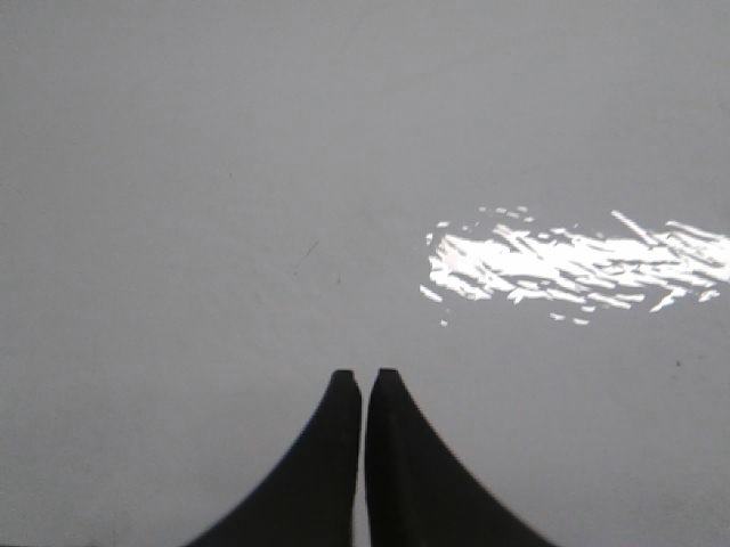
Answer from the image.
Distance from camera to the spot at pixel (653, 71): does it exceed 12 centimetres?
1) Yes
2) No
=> 1
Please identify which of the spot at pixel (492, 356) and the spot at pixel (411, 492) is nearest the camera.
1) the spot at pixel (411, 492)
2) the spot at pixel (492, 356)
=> 1
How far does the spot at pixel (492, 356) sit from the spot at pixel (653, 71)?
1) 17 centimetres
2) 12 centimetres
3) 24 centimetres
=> 1
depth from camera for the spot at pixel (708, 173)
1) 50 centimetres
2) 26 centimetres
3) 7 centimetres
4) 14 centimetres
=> 2
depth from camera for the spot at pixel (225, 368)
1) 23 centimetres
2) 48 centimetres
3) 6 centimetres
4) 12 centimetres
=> 1
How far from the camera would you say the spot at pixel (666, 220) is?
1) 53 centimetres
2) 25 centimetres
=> 2
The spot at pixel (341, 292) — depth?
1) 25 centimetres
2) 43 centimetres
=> 1
